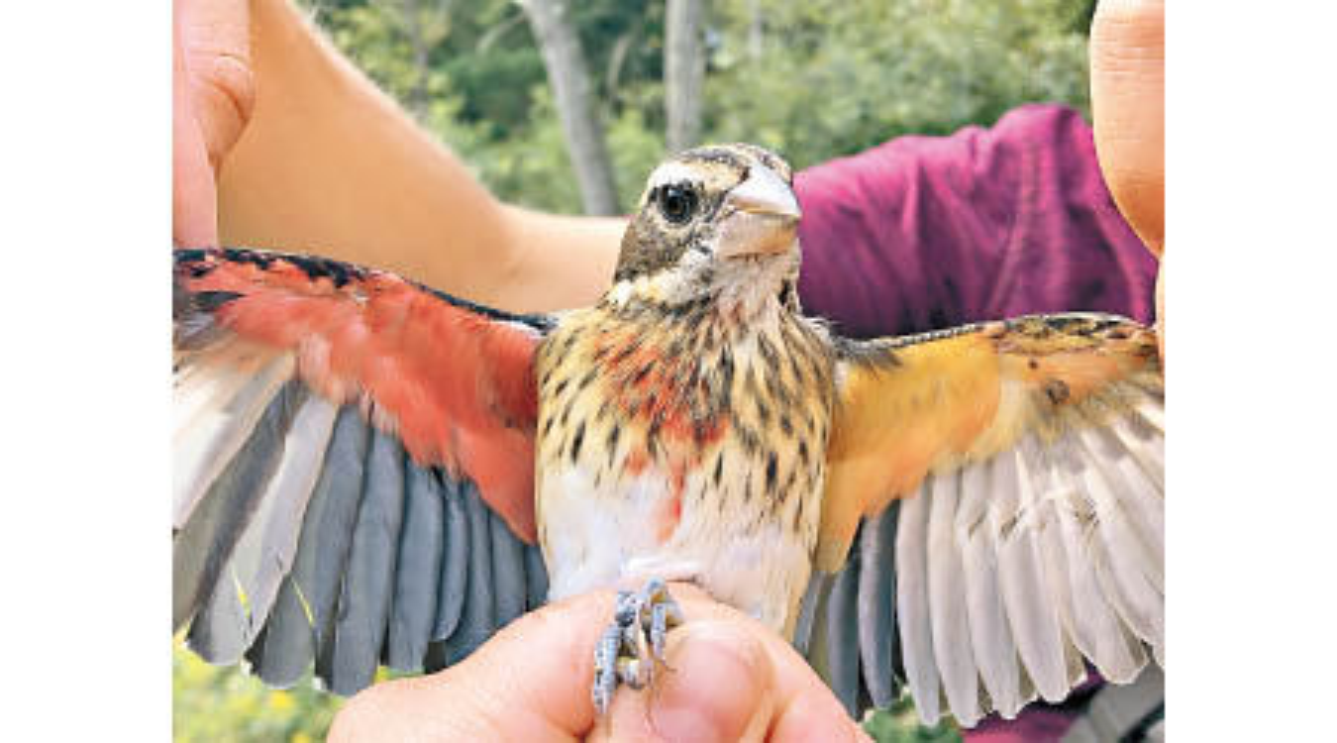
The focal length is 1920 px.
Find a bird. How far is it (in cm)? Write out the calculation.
Position in the image: (664, 465)
Edges: (173, 438), (1163, 500)
Apparent span = √((1163 - 173)² + (500 - 438)²) = 992 px
Actual span ≈ 19.5 cm
Depth = focal length · actual span / apparent span = 1920 · 19.5 / 992 = 37.7 cm
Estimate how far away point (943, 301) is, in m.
0.459
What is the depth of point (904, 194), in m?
0.460
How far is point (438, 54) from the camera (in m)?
0.402
